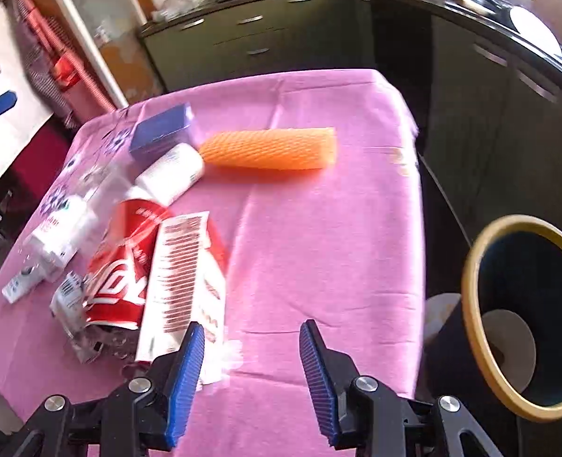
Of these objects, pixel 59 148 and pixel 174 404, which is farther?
pixel 59 148

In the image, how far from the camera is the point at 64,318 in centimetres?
19.1

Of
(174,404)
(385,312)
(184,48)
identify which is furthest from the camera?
(184,48)

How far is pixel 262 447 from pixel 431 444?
133 mm

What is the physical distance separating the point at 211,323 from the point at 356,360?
102 millimetres

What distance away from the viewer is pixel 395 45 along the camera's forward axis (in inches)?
42.23

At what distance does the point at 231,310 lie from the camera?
0.214 metres

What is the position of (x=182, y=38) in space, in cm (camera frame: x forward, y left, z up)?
(142.1, 54.9, 118.7)

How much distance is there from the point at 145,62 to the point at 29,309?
172.4 cm

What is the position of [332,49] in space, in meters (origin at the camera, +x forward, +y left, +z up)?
(1.566, -0.351, 1.141)

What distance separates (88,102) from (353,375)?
149.4cm

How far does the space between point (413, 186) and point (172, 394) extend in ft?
0.867

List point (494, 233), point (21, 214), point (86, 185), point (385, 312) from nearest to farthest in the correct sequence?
point (385, 312)
point (494, 233)
point (86, 185)
point (21, 214)

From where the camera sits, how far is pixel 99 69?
0.979 m

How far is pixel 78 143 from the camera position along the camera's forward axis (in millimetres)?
512

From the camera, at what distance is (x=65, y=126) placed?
1.148 meters

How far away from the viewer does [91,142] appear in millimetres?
491

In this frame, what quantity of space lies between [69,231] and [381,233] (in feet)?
1.018

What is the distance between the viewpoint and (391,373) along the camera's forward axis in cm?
16.4

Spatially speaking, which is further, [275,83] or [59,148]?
[59,148]

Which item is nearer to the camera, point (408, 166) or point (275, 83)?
point (408, 166)

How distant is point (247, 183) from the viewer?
30.1 centimetres

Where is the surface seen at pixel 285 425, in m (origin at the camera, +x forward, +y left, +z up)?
(0.155, -0.006, -0.125)
